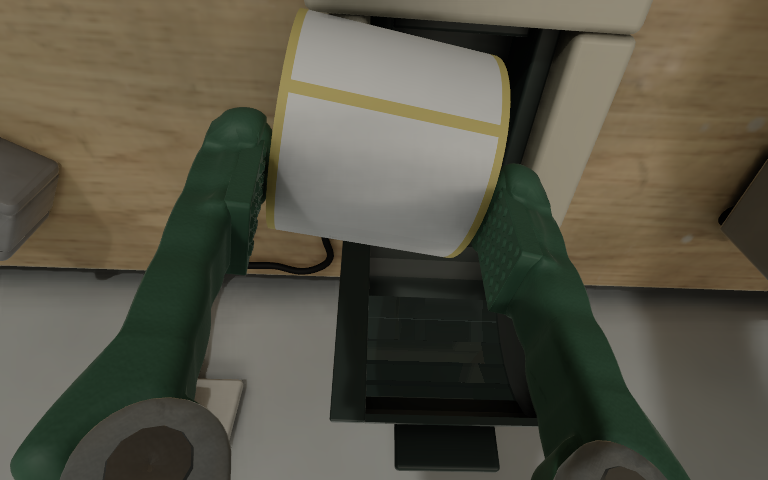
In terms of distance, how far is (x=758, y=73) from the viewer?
282 millimetres

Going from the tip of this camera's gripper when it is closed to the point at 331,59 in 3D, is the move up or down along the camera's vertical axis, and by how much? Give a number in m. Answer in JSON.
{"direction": "up", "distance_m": 0.031}

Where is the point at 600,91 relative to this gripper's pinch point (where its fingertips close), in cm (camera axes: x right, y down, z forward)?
(10.5, -5.4, 7.8)

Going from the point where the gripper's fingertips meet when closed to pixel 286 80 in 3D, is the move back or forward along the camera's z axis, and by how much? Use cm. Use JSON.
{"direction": "back", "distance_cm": 1.8}

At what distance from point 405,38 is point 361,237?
2.45 inches

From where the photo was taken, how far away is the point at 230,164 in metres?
0.104

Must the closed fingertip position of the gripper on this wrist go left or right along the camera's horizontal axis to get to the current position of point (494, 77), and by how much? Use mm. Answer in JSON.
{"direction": "right", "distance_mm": 34}

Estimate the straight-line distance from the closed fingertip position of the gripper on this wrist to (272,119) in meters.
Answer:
0.191

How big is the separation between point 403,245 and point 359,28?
2.66 inches

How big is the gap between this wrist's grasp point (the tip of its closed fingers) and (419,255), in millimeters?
141

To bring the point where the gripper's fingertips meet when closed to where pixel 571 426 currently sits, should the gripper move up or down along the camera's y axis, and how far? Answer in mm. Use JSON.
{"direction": "down", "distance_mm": 50}

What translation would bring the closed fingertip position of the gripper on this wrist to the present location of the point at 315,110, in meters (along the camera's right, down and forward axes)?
(-0.017, -0.017, -0.017)

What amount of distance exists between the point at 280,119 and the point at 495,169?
0.200 feet

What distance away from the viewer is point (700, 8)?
25.8 centimetres

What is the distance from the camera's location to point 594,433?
0.074m

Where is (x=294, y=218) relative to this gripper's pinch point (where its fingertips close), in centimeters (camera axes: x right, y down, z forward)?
(-2.6, 1.1, 0.1)

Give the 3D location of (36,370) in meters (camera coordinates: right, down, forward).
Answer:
(-0.256, 0.096, 0.327)

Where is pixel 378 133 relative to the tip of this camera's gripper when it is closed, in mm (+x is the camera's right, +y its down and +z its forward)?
(0, -12, -14)

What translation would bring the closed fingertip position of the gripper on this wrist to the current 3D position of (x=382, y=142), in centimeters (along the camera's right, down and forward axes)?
(0.1, -0.9, -1.3)

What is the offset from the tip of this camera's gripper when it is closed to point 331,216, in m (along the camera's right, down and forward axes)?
(-0.014, 0.010, -0.001)
